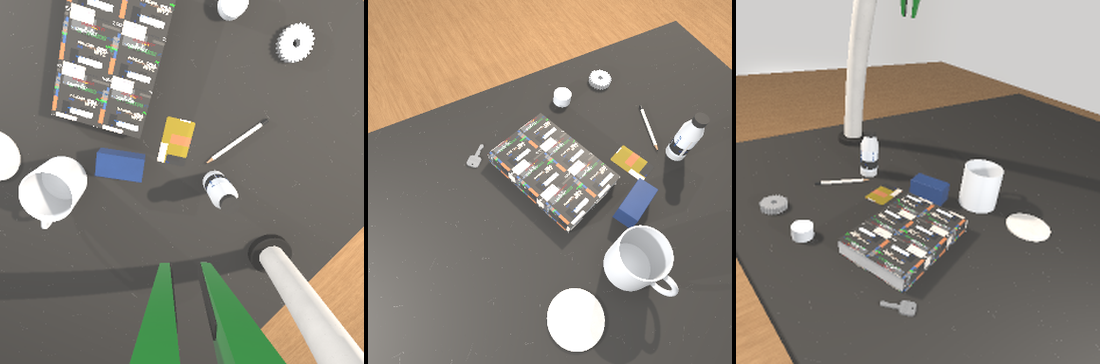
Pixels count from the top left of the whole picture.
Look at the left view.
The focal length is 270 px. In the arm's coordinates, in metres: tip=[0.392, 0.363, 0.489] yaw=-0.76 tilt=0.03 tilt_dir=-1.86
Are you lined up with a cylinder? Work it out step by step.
Cylinder: at (233, 1)
Where the gripper would land: (160, 136)
Gap right in the image ≈ 0.111 m
Gap up in the image ≈ 0.205 m
Image right, in the arm's axes = (cos(yaw), sin(yaw)) = (cos(-0.76), sin(-0.76)) = (0.725, -0.689)
Image up, in the arm's axes = (-sin(yaw), cos(yaw)) = (0.689, 0.725)
Move = gap right * image right + gap up * image up = 0.111 * (0.725, -0.689) + 0.205 * (0.689, 0.725) = (0.222, 0.072) m
Goal = tip + move = (0.392, 0.363) + (0.222, 0.072) = (0.614, 0.435) m
Length of the move = sqrt(0.222^2 + 0.072^2) = 0.233 m
Lined up (within 0.02 m)? 0.233 >= 0.02, so no
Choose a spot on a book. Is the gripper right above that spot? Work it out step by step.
Book: at (112, 48)
Where the gripper would land: (160, 136)
Gap right in the image ≈ -0.077 m
Gap up in the image ≈ 0.143 m
Image right, in the arm's axes = (cos(yaw), sin(yaw)) = (cos(-0.76), sin(-0.76)) = (0.725, -0.689)
Image up, in the arm's axes = (-sin(yaw), cos(yaw)) = (0.689, 0.725)
Move = gap right * image right + gap up * image up = -0.077 * (0.725, -0.689) + 0.143 * (0.689, 0.725) = (0.043, 0.157) m
Goal = tip + move = (0.392, 0.363) + (0.043, 0.157) = (0.435, 0.520) m
Length of the move = sqrt(0.043^2 + 0.157^2) = 0.163 m
Lined up (within 0.02 m)? 0.163 >= 0.02, so no
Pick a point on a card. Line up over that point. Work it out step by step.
Card: at (176, 141)
Where the gripper would land: (160, 136)
Gap right in the image ≈ 0.030 m
Gap up in the image ≈ -0.010 m
Image right, in the arm's axes = (cos(yaw), sin(yaw)) = (cos(-0.76), sin(-0.76)) = (0.725, -0.689)
Image up, in the arm's axes = (-sin(yaw), cos(yaw)) = (0.689, 0.725)
Move = gap right * image right + gap up * image up = 0.030 * (0.725, -0.689) + (-0.010) * (0.689, 0.725) = (0.015, -0.028) m
Goal = tip + move = (0.392, 0.363) + (0.015, -0.028) = (0.407, 0.335) m
Length of the move = sqrt(0.015^2 + (-0.028)^2) = 0.032 m
Lined up to begin with (within 0.02 m)? 0.032 >= 0.02, so no
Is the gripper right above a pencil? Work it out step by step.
Pencil: at (238, 140)
Where the gripper would land: (160, 136)
Gap right in the image ≈ 0.147 m
Gap up in the image ≈ -0.008 m
Image right, in the arm's axes = (cos(yaw), sin(yaw)) = (cos(-0.76), sin(-0.76)) = (0.725, -0.689)
Image up, in the arm's axes = (-sin(yaw), cos(yaw)) = (0.689, 0.725)
Move = gap right * image right + gap up * image up = 0.147 * (0.725, -0.689) + (-0.008) * (0.689, 0.725) = (0.101, -0.107) m
Goal = tip + move = (0.392, 0.363) + (0.101, -0.107) = (0.493, 0.256) m
Length of the move = sqrt(0.101^2 + (-0.107)^2) = 0.147 m
Lined up (within 0.02 m)? 0.147 >= 0.02, so no
